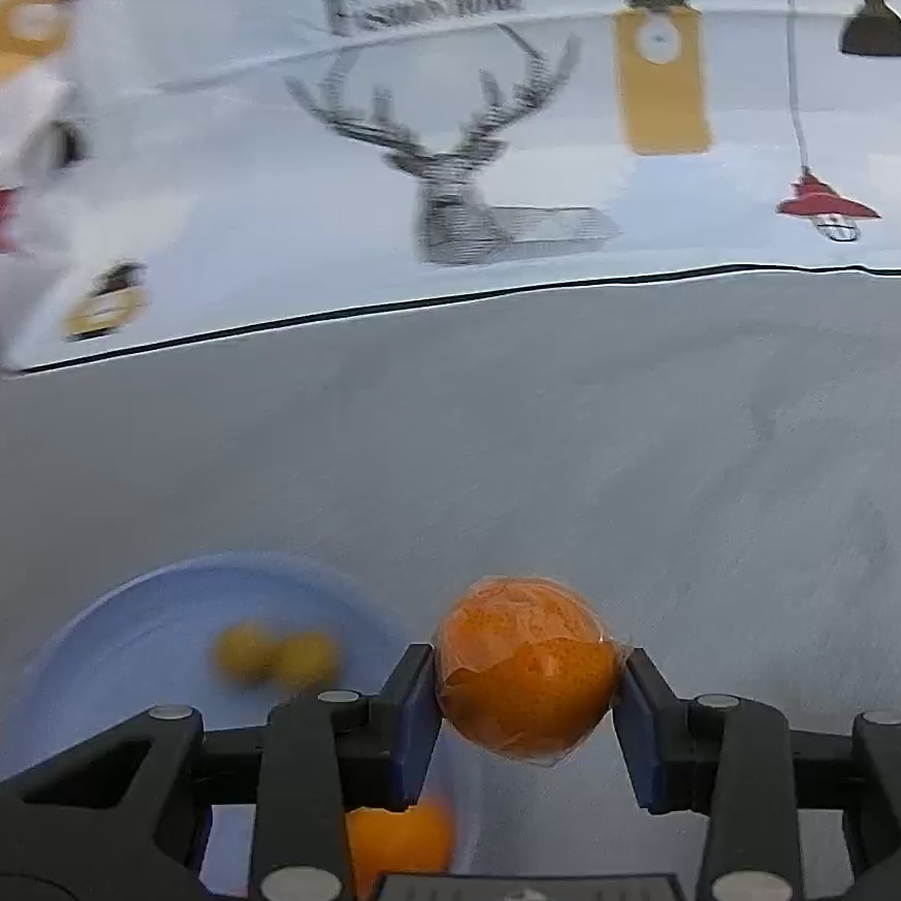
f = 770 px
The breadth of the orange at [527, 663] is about 3 cm.
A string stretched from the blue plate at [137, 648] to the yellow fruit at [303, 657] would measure 8 cm.
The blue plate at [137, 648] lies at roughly 29 cm from the camera.
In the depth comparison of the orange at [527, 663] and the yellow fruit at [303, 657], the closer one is the orange.
